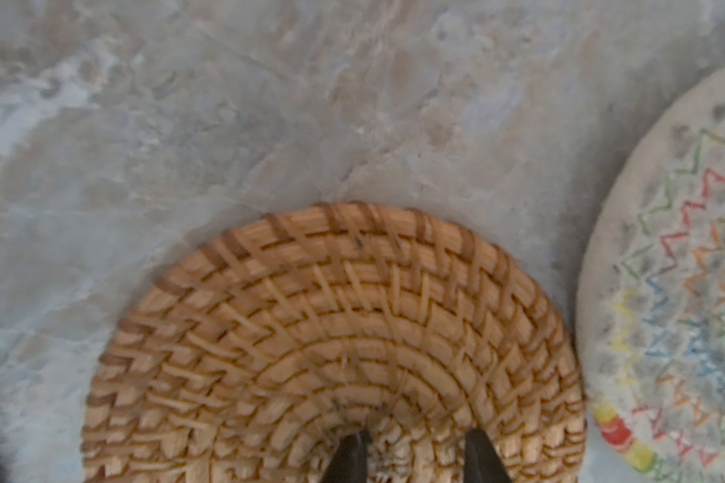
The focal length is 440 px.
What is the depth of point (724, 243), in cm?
9.4
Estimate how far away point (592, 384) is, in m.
0.099
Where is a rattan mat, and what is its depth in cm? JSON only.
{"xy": [329, 328], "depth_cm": 8.9}
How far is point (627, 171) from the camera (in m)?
0.094
